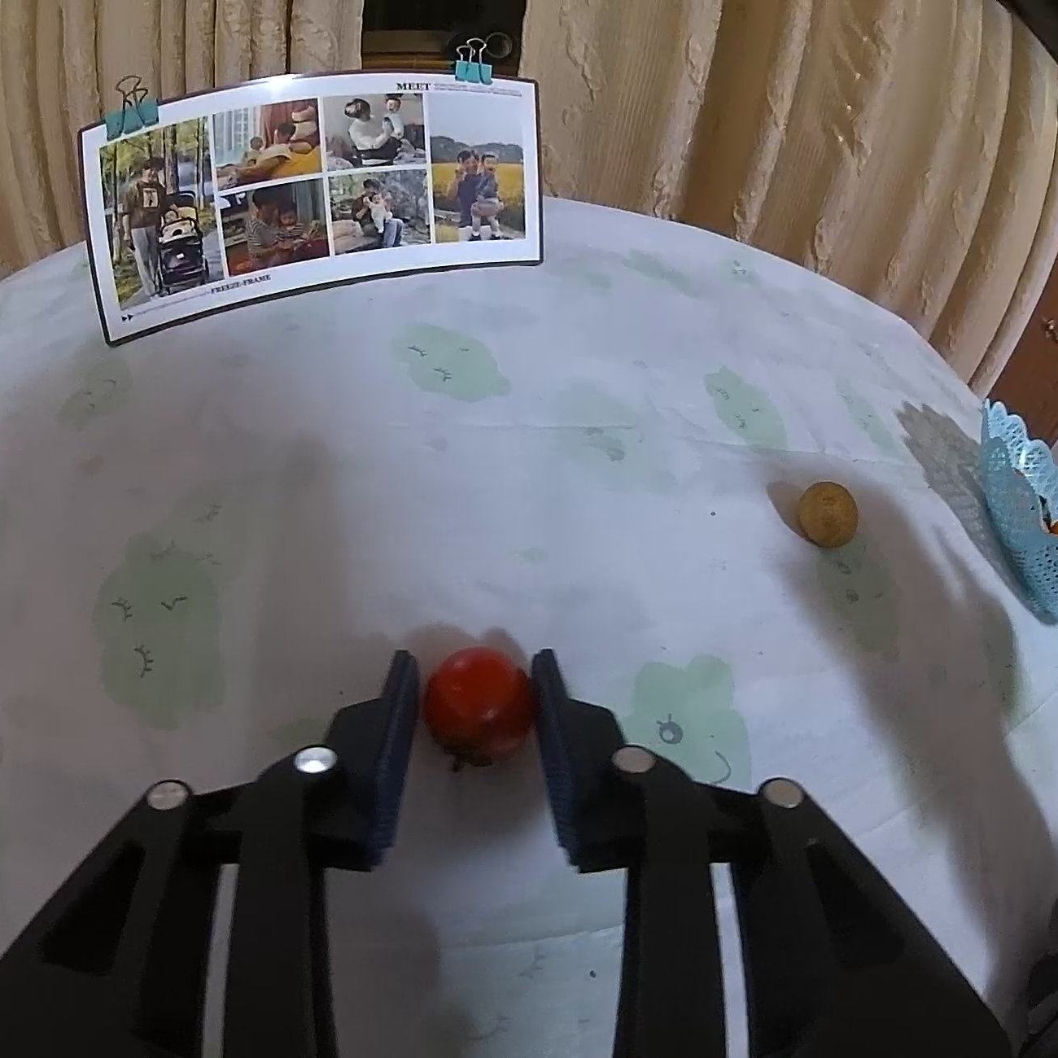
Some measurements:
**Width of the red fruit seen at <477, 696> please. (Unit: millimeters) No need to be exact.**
26

